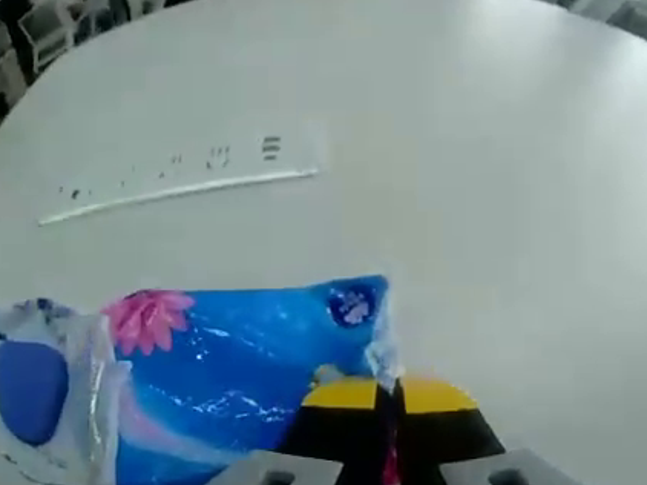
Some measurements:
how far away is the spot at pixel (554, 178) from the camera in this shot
Approx. 19.9 centimetres
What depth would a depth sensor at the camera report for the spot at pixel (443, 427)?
Approx. 7.5 centimetres
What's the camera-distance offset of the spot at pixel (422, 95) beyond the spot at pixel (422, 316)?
Approx. 10.1 centimetres
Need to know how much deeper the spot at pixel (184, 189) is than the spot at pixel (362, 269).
Approx. 4.5 centimetres
